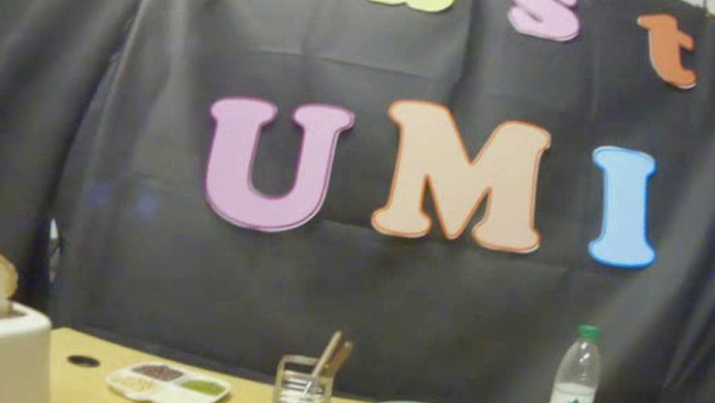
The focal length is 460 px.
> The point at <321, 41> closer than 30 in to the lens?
no
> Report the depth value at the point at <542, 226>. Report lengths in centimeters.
~96.4 cm
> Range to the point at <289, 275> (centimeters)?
~91.0 cm
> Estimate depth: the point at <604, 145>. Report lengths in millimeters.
~1021 mm
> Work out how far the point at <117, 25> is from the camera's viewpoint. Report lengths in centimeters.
~93.1 cm
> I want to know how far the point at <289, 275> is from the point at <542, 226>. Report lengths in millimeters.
~568 mm
